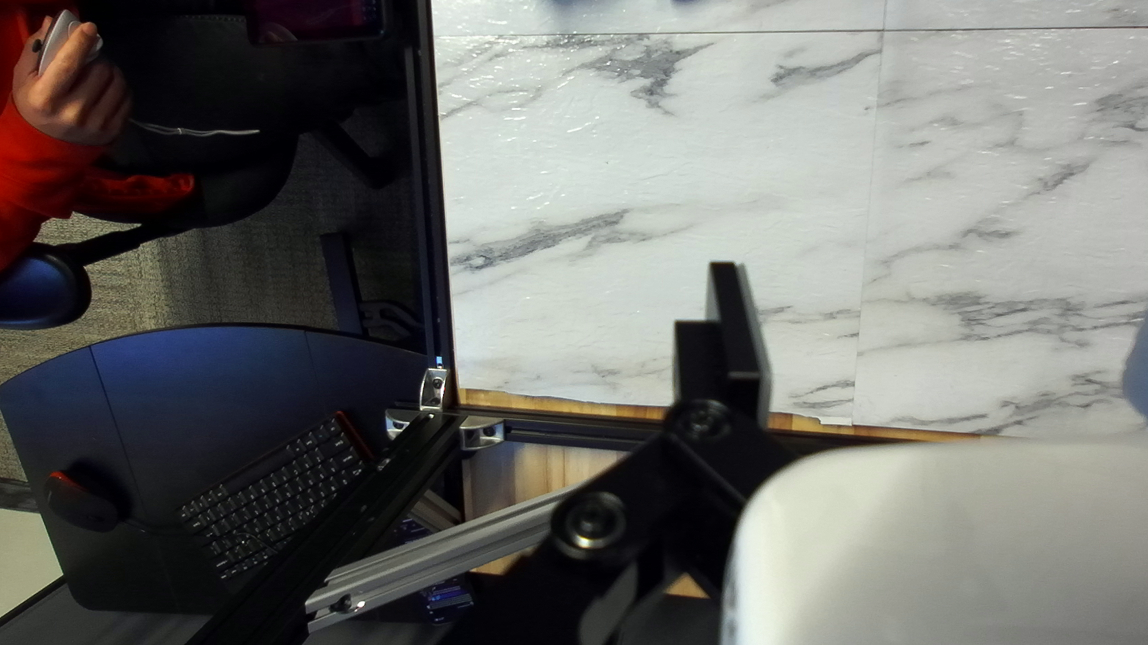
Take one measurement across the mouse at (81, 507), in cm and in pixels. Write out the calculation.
Real size ≈ 9.8 cm
Edges: (44, 484), (113, 527)
Apparent size = sqrt((113 - 44)^2 + (527 - 484)^2) = 81 px
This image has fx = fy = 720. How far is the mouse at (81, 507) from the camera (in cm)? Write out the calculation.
Depth = focal length * real size / apparent size = 720 * 9.8 / 81 = 87.1 cm
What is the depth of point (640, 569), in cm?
10.0
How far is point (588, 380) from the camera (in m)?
0.559
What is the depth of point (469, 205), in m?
0.539
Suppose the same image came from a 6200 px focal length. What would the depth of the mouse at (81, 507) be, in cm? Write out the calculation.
Depth = focal length * real size / apparent size = 6200 * 9.8 / 81 = 750.1 cm
